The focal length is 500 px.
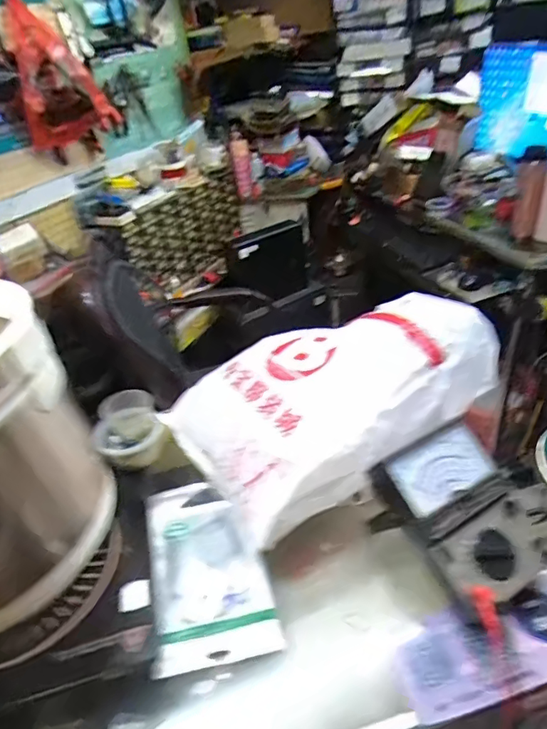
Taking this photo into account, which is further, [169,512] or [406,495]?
[169,512]

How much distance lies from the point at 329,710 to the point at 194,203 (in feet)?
5.159

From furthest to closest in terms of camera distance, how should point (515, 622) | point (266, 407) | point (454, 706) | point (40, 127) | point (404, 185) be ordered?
1. point (404, 185)
2. point (40, 127)
3. point (266, 407)
4. point (515, 622)
5. point (454, 706)

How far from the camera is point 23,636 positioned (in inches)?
18.11

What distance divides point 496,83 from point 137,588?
5.704ft

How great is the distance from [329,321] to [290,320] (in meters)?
0.197

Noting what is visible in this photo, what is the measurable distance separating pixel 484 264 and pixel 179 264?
994 millimetres

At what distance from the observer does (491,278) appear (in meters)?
1.327

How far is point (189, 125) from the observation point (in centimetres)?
188.3

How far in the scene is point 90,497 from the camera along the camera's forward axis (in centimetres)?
55.4

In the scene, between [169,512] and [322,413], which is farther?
[169,512]

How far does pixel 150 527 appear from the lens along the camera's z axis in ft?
1.884

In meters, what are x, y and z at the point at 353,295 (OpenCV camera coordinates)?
(0.324, -0.281, 2.013)

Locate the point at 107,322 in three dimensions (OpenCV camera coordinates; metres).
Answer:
(-0.327, -0.082, 0.985)

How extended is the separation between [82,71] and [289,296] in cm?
99.9

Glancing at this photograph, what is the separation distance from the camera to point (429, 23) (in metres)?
1.859

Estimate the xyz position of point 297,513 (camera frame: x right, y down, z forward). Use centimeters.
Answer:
(2.5, 15.8, 52.8)

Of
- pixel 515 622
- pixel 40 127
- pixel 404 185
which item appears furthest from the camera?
pixel 404 185

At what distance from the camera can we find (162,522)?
0.581m

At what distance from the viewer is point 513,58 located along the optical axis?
4.956ft

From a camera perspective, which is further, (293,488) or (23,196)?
(23,196)

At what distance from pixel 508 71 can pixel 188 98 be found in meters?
1.107

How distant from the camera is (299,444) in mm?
528
